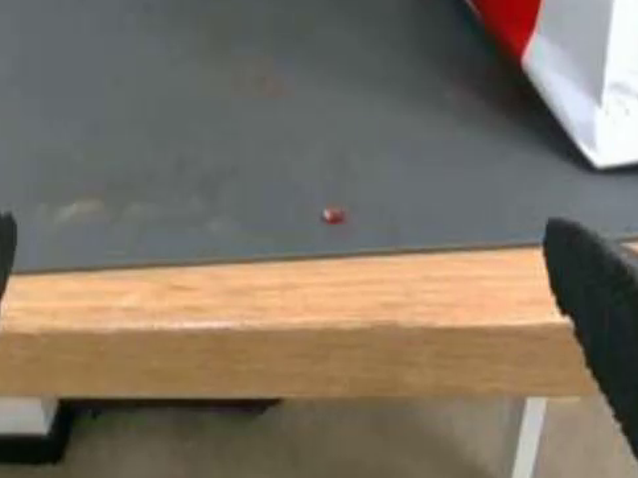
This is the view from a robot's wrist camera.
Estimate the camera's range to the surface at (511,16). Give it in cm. about 27.8 centimeters
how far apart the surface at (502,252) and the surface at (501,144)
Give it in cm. about 5.9 centimeters
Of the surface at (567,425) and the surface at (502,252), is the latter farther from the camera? no
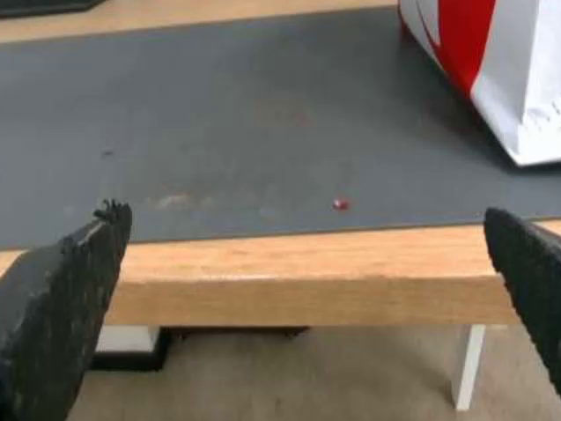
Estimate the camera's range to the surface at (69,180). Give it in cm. about 28.3 centimeters
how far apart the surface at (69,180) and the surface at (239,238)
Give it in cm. about 13.4 centimeters
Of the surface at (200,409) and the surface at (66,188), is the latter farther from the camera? no
